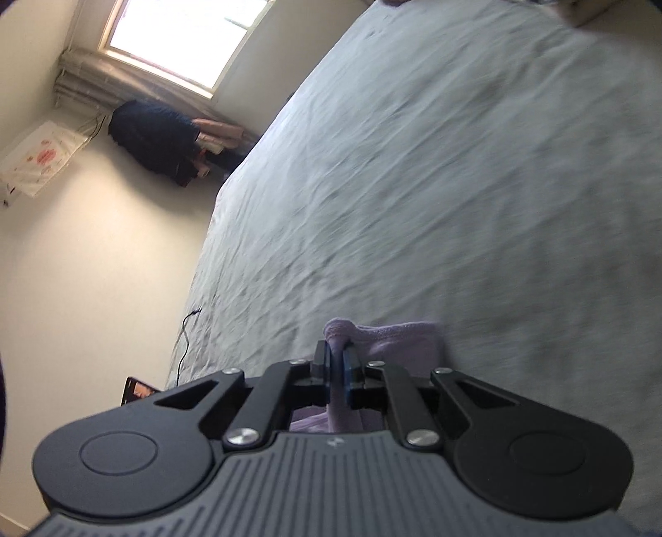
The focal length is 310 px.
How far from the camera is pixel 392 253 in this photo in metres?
0.276

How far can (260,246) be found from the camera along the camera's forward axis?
0.635m

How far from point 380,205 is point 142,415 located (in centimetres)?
30.8

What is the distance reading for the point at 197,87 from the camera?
212.3 cm

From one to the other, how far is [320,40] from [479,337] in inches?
97.19

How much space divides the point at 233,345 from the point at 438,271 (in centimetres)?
43.5

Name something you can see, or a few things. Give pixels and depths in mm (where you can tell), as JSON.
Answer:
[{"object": "lilac garment", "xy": [393, 335], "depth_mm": 161}, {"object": "small screen", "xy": [137, 390], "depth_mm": 428}, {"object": "bed", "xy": [455, 186], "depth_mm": 238}, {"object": "window", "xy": [178, 41]}, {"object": "cable", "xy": [183, 354]}]

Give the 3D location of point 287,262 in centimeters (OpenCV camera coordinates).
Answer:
(-7.2, -1.8, 47.4)

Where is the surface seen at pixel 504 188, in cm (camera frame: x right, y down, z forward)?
(12.5, -6.3, 19.5)

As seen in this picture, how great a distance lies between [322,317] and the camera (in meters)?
0.330

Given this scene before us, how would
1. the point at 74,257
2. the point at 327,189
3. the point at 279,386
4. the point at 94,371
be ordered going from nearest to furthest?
the point at 279,386, the point at 327,189, the point at 94,371, the point at 74,257

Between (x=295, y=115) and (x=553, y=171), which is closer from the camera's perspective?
(x=553, y=171)

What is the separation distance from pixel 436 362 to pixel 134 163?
9.374ft

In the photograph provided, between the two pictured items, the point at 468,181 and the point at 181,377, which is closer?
the point at 468,181

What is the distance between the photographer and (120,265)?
1.722 metres

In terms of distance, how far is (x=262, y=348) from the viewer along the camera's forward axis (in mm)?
428

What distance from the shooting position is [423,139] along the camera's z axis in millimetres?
303

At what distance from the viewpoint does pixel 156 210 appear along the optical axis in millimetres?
2116
